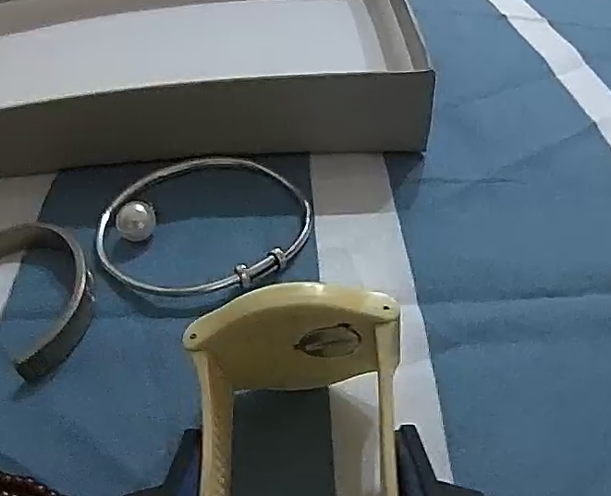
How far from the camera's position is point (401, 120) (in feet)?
0.66

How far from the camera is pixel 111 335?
157mm

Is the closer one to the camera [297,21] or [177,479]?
[177,479]

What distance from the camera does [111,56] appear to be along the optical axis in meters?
0.29

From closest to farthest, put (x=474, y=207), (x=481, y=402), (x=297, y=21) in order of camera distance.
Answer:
(x=481, y=402) → (x=474, y=207) → (x=297, y=21)

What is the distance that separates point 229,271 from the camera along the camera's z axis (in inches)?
6.81

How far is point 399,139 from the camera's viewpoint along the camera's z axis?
8.18 inches

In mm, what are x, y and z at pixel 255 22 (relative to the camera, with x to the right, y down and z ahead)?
(-28, -131, 311)

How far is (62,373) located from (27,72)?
222mm

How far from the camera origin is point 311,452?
13.0cm

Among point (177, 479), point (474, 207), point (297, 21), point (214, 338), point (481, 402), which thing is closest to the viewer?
point (177, 479)

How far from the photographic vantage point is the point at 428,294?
0.16 metres

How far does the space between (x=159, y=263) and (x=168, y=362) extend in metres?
0.04

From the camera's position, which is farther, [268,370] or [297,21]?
[297,21]

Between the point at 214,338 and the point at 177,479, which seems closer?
the point at 177,479

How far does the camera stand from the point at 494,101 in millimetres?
244

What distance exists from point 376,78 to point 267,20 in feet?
0.50

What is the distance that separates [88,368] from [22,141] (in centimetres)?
10.6

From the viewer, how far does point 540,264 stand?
0.559 ft

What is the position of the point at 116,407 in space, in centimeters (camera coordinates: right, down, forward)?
(-5.0, 4.1, 13.9)

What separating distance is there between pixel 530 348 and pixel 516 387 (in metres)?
0.01

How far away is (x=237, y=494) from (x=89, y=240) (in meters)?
0.11

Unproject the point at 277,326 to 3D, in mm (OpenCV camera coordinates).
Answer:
(-6, 16, 117)
